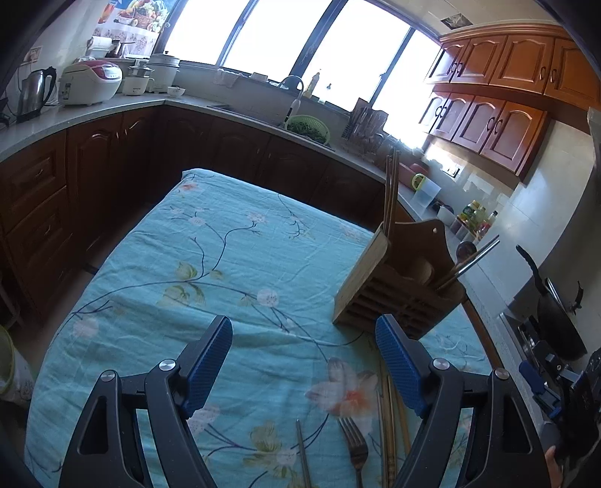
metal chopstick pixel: column 302, row 454
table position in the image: column 233, row 240
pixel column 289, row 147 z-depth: 1151 mm
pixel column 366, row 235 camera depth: 579 mm
